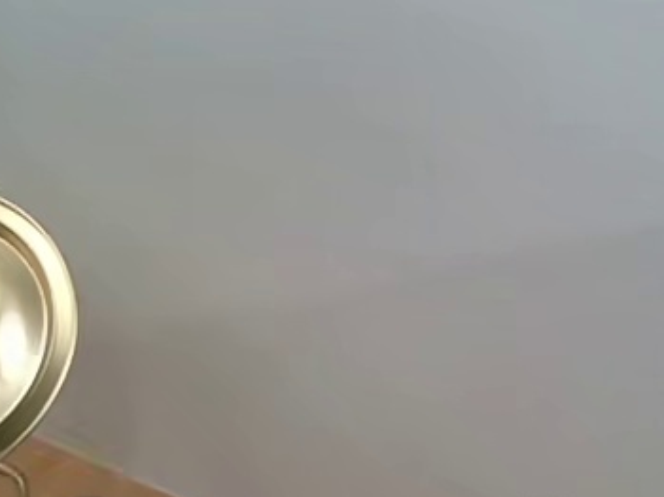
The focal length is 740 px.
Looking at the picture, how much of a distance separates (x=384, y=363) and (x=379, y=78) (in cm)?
18.5

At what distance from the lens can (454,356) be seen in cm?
45.9

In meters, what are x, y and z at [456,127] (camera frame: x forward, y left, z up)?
(0.393, -0.067, 0.063)

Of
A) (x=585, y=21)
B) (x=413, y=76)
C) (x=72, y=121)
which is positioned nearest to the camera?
(x=585, y=21)

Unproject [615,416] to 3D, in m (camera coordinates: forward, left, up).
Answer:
(0.442, -0.180, -0.106)

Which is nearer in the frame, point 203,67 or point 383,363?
point 203,67

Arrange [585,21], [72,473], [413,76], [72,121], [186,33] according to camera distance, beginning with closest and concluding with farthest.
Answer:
[585,21] → [413,76] → [186,33] → [72,121] → [72,473]

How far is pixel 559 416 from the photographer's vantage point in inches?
17.91

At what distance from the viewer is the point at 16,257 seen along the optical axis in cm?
41.6

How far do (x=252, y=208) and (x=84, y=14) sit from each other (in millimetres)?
138

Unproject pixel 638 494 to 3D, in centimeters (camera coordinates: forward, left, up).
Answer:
(46.2, -20.6, -16.5)

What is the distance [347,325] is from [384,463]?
11.8 cm

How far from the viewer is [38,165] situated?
1.611ft

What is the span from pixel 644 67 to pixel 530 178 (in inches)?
3.08

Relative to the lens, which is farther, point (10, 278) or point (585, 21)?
point (10, 278)

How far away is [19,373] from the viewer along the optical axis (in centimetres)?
39.3

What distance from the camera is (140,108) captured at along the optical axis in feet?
1.470

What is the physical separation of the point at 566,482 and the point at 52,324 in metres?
0.339

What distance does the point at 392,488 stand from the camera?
52.7 centimetres

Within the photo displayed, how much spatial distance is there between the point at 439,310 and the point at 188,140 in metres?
0.180

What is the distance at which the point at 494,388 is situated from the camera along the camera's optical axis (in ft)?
1.511

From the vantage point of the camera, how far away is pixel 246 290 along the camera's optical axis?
1.594ft
